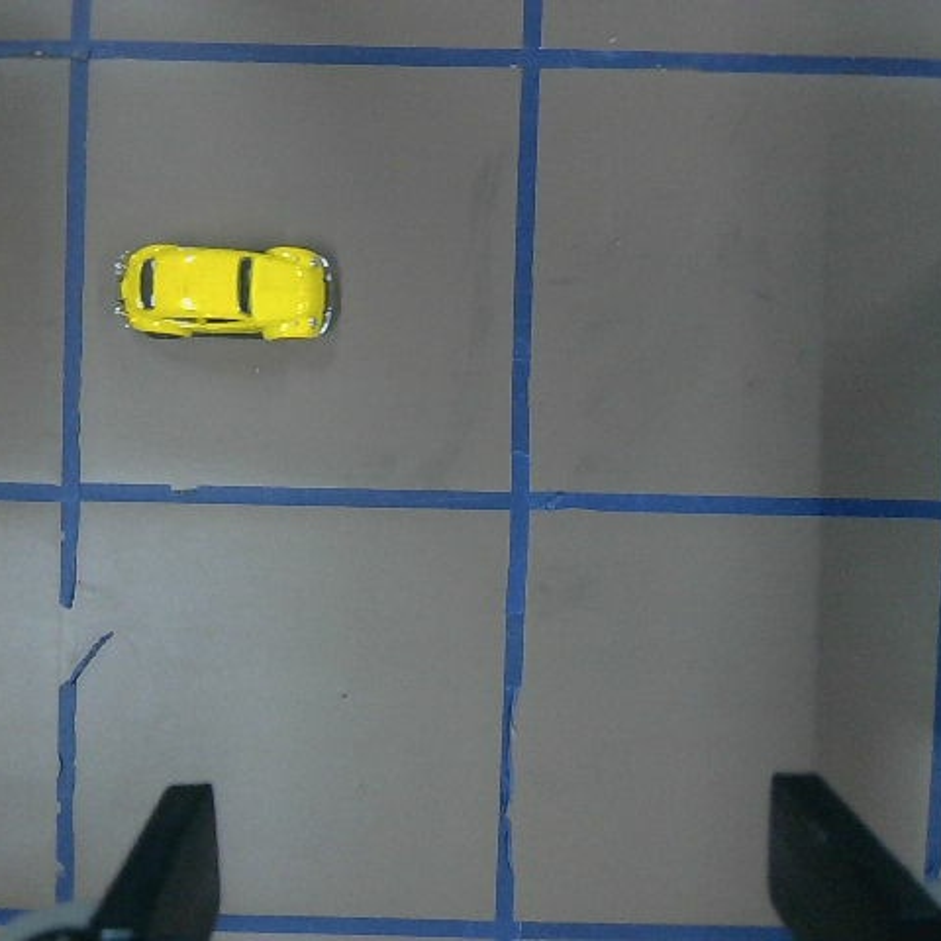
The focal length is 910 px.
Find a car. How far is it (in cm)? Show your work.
Pixel: (177, 289)
Edges: (121, 289), (332, 295)
Size in the image = √((332 - 121)² + (295 - 289)²) = 211 px
Real size ≈ 11.1 cm
Distance from the camera = focal length × real size / size in the image = 910 × 11.1 / 211 = 47.9 cm
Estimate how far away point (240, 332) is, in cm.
47.9
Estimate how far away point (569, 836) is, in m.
0.503
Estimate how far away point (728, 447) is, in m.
0.494
